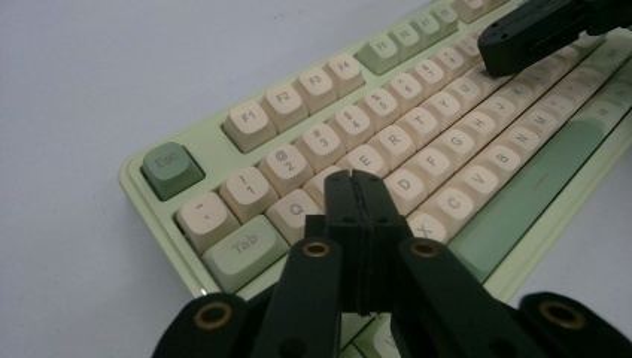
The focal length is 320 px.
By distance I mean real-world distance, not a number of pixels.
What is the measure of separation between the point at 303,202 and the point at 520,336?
0.089 m

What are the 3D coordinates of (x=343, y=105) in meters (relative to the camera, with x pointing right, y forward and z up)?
(0.014, 0.162, 0.037)

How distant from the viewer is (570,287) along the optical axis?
0.147 metres

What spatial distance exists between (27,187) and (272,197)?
129 mm

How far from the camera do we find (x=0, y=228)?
146mm

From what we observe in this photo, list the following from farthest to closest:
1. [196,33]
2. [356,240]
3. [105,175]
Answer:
[196,33] > [105,175] > [356,240]

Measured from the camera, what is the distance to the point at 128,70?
8.19 inches

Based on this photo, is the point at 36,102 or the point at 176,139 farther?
the point at 36,102

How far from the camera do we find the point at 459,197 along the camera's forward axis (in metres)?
0.135

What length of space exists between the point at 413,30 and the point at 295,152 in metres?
0.109

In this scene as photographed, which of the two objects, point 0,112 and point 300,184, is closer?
point 300,184

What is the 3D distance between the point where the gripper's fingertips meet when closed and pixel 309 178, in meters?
0.028

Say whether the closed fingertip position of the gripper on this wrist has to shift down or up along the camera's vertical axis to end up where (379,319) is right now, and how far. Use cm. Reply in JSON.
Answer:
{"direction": "down", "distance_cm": 3.8}

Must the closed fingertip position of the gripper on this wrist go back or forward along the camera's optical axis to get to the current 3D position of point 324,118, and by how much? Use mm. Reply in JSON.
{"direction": "forward", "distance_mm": 42}

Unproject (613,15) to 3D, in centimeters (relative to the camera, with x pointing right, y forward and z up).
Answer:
(13.4, 14.6, 7.4)

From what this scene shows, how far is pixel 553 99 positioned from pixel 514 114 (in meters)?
0.027

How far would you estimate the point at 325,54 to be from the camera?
0.228 metres

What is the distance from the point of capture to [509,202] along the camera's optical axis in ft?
0.448

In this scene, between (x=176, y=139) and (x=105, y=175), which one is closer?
(x=176, y=139)

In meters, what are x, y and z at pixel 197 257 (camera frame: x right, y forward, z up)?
(-0.043, 0.118, -0.028)

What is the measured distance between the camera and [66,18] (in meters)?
0.233

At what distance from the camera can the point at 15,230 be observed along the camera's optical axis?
146 mm

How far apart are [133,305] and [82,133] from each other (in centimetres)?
10.5

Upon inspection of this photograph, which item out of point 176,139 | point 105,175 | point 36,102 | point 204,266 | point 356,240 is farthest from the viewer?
point 36,102

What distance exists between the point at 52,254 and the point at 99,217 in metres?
0.023

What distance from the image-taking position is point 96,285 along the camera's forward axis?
5.33 inches

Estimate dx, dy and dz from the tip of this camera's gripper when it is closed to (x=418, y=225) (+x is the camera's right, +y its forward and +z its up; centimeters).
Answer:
(3.0, 1.3, -1.1)
